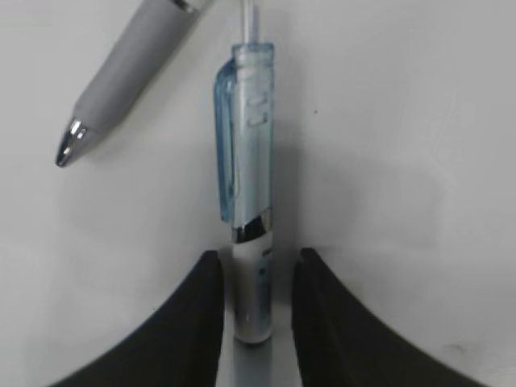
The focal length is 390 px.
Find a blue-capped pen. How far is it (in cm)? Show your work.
Position in the image: (246, 161)
Opposite edges: (218, 172), (271, 172)
Size in pixels = 271 - 218 = 53 px
Physical size: about 1.4 cm
Depth = focal length * physical size / size in pixels = 390 * 1.4 / 53 = 10.3 cm
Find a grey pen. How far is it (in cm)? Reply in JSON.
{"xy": [133, 68], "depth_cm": 10.0}
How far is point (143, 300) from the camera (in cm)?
12.9
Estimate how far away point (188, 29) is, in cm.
10.3
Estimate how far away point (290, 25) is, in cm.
10.4
